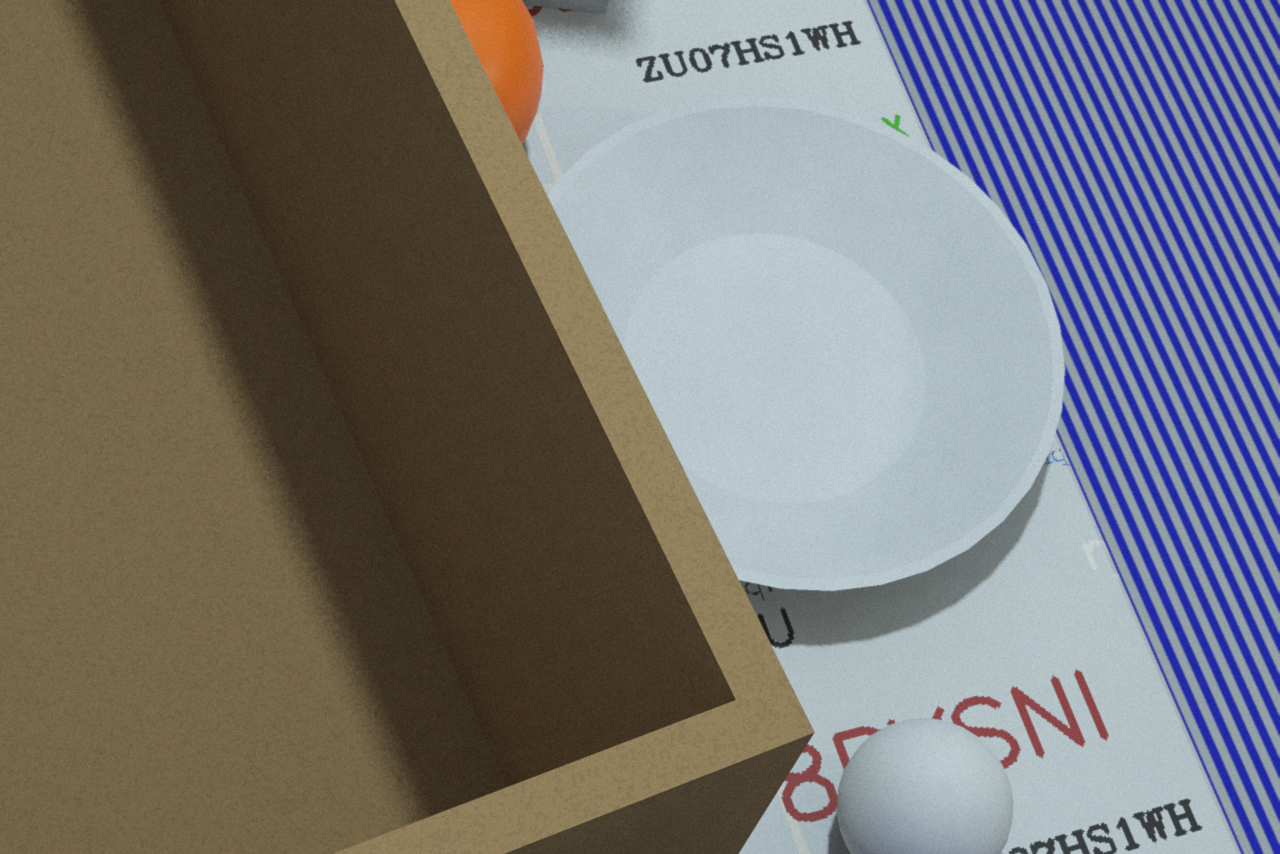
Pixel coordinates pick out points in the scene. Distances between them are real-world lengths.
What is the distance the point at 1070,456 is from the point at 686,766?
4.517ft

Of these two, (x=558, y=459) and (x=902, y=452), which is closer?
(x=558, y=459)

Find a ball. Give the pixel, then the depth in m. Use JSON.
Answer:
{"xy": [924, 792], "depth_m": 0.543}

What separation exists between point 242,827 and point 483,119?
0.188 metres

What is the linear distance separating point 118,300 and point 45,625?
0.088m

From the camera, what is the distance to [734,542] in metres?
0.591

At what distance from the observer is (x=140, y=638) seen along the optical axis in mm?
568

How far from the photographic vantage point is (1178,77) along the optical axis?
6.285 feet

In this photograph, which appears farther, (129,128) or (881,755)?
(129,128)

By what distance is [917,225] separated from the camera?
64.5cm

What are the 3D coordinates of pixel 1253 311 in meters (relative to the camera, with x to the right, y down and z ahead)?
(0.452, -0.085, 1.824)

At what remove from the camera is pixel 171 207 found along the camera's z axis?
0.623m

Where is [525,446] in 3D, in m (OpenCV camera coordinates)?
(-0.022, 0.004, 0.468)

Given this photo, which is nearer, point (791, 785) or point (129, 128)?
point (791, 785)

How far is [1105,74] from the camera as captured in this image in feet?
6.251

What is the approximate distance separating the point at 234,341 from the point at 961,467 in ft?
0.598

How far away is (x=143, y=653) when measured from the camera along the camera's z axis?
1.860ft

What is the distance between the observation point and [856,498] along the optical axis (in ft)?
2.010
